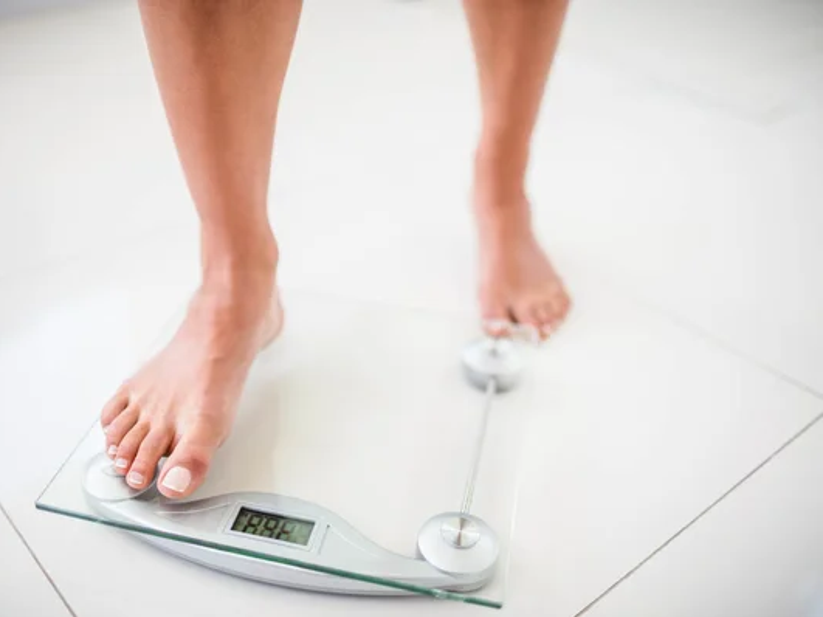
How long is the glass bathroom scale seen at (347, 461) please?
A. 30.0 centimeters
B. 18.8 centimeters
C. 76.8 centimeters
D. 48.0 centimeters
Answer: A
